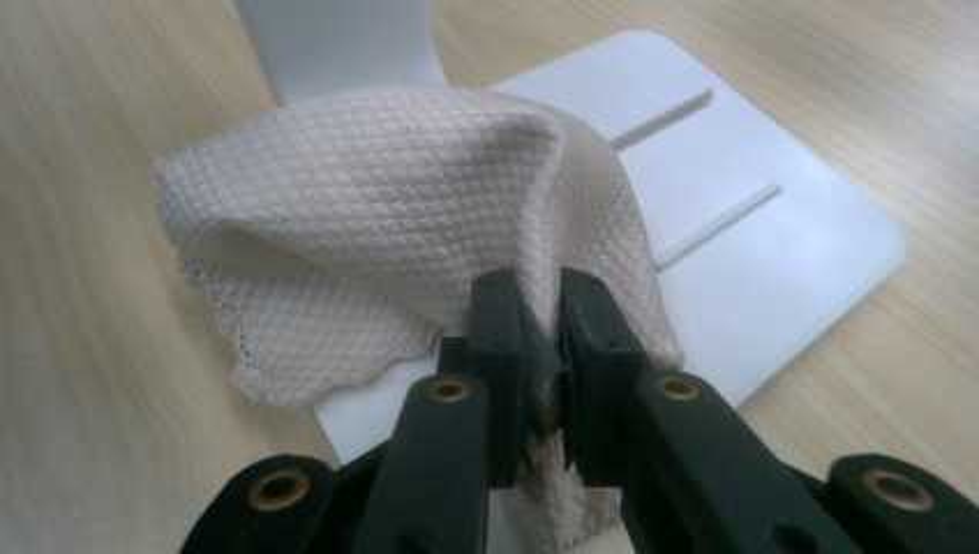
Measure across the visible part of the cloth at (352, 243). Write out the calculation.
True size ≈ 10.0 cm
Edge pixels: (181, 261), (640, 215)
Size in pixels = sqrt((640 - 181)^2 + (261 - 215)^2) = 461 px
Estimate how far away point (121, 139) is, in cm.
17.7
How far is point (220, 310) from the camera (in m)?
0.112
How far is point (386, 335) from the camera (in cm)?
11.4
